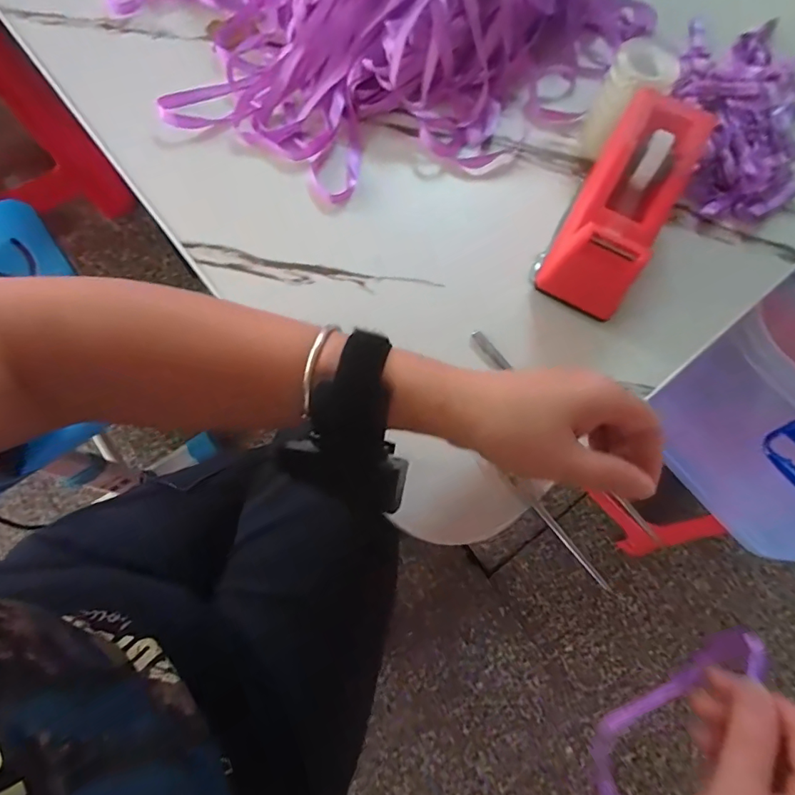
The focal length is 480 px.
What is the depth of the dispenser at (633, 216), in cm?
35.5
